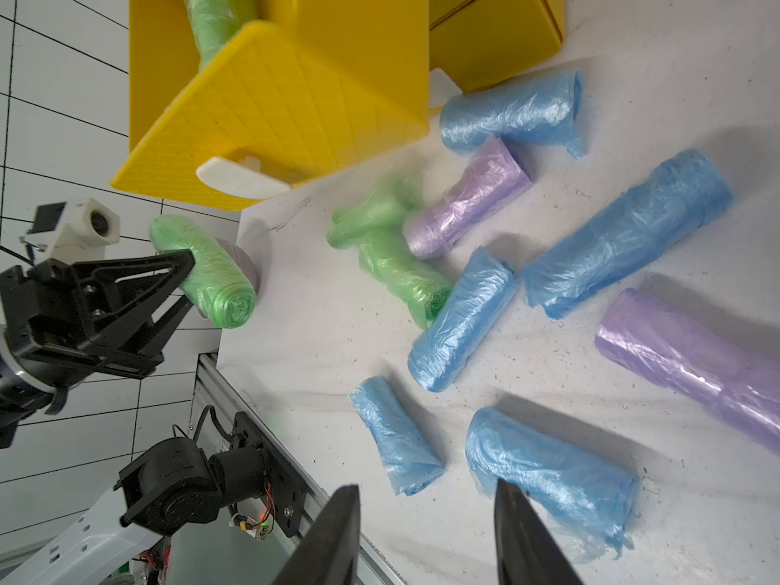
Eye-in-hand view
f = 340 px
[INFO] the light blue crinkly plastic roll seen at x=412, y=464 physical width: 3.7 centimetres.
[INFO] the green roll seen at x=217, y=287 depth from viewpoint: 27.2 centimetres.
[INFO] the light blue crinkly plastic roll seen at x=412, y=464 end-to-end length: 10.1 centimetres.
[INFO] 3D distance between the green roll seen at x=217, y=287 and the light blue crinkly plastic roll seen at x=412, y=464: 20.2 centimetres.
